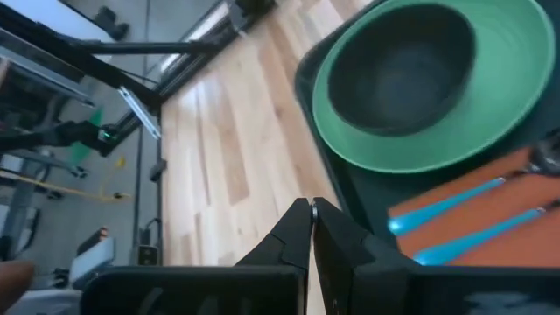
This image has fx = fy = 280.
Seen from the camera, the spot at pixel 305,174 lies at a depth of 41.7 centimeters.
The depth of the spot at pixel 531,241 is 23.9 centimeters.
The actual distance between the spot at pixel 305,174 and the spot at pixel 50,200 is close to 424.1 centimeters.
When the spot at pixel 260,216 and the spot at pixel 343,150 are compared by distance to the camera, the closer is the spot at pixel 343,150.
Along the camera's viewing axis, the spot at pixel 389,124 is 32.4 centimeters out.
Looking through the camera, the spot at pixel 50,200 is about 347.5 centimeters away.
